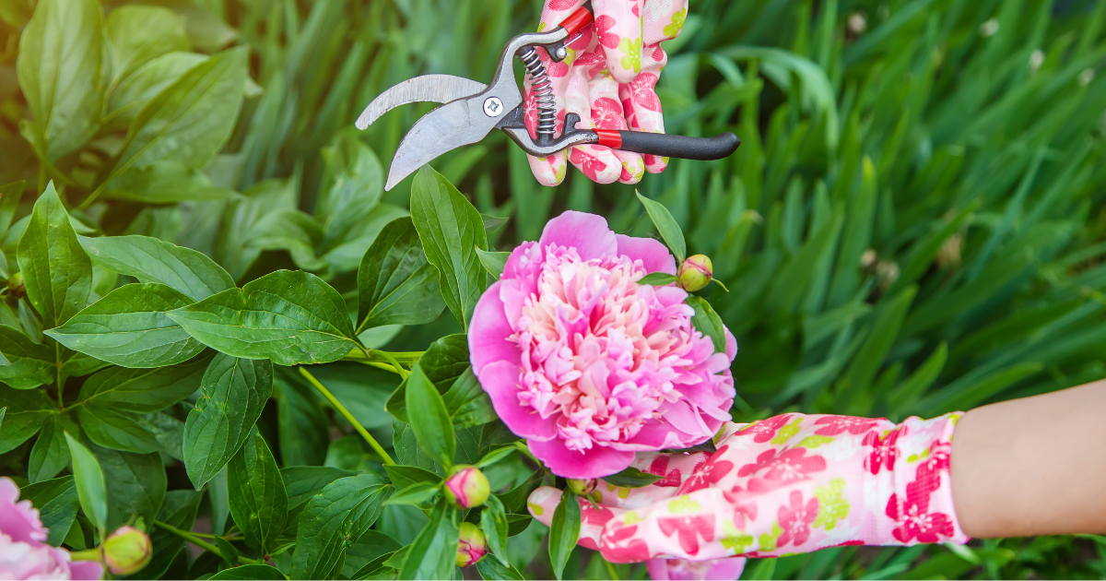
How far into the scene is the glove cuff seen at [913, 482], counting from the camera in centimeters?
approximately 43.0cm
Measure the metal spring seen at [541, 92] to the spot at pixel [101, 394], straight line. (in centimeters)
approximately 29.4cm
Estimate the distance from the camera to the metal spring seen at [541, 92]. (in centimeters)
approximately 49.9cm
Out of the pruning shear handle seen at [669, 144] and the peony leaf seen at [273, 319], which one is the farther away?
the pruning shear handle
